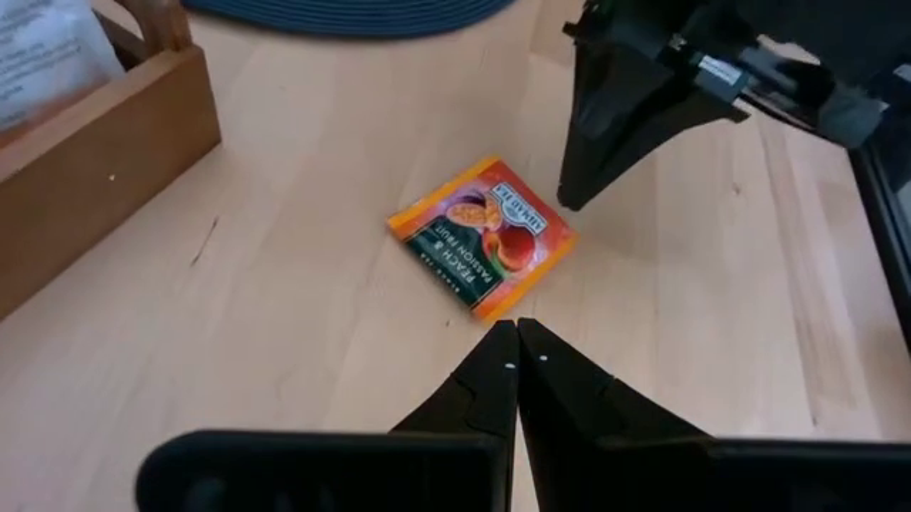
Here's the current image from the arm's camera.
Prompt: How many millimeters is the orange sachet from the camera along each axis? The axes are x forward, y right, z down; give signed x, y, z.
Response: [217, 14, -11]

